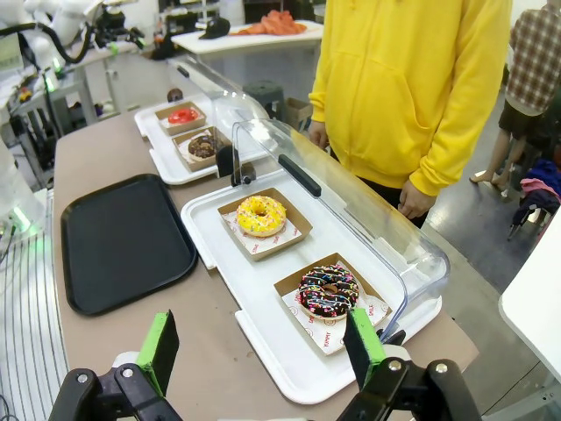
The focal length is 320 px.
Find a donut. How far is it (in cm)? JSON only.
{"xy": [328, 289], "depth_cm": 46.7}
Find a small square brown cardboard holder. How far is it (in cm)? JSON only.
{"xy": [294, 217], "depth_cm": 60.4}
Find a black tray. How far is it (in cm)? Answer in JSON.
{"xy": [127, 245], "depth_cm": 57.8}
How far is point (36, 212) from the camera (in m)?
0.808
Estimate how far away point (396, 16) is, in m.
0.493
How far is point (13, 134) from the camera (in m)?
1.535
